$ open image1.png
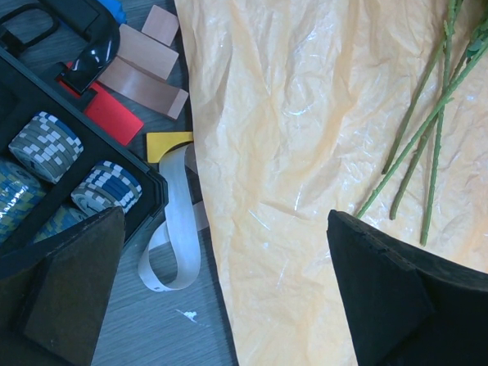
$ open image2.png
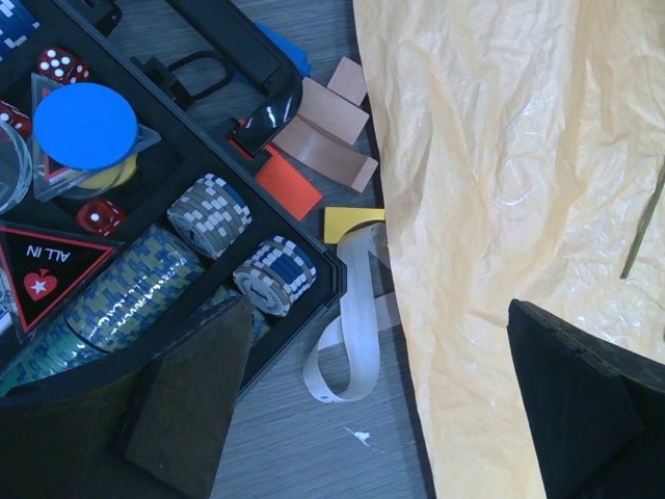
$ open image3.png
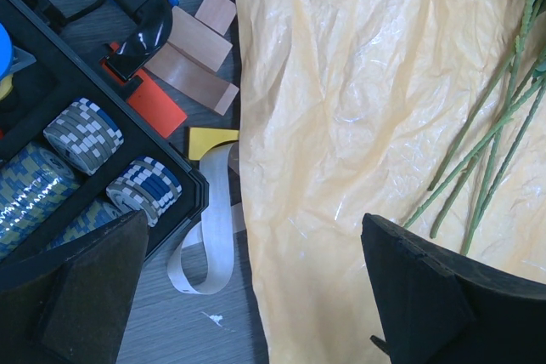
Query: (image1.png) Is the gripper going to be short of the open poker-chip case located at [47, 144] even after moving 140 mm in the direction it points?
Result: no
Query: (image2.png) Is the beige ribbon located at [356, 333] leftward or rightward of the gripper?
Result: left
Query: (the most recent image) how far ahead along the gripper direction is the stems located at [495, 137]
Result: 177 mm
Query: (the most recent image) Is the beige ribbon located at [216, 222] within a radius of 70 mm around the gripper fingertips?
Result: no
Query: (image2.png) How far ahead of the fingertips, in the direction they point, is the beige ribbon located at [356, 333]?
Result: 76 mm
